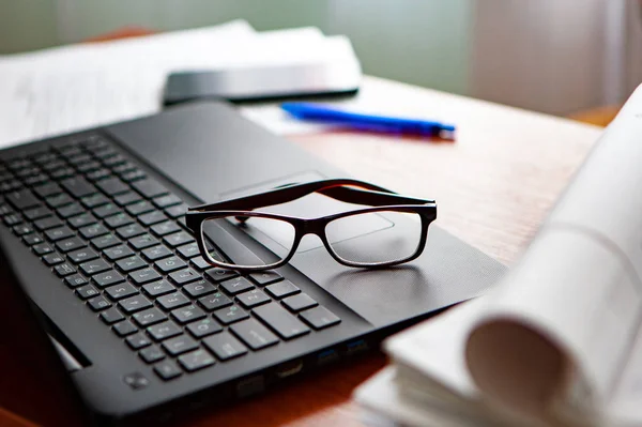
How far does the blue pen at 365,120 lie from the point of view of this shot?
around 102.2 cm
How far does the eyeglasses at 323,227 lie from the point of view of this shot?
around 74.0 cm
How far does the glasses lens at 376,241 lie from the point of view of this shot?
around 76.2 cm
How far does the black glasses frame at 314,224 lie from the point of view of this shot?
around 74.0 cm
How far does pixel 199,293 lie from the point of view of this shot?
around 70.9 cm
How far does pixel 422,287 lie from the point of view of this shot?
around 70.6 cm
